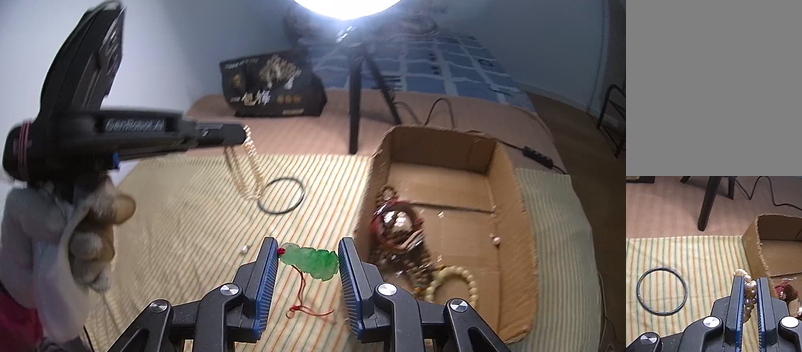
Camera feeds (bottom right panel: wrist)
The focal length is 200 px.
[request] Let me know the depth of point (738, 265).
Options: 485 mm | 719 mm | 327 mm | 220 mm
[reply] 327 mm
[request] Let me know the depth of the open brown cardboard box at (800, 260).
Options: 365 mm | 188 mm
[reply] 365 mm
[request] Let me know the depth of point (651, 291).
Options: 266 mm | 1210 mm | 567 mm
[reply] 266 mm
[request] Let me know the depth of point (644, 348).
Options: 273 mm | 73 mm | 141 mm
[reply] 73 mm
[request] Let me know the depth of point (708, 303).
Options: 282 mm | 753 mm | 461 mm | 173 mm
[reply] 282 mm
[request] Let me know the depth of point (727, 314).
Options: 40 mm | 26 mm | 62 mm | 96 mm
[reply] 96 mm
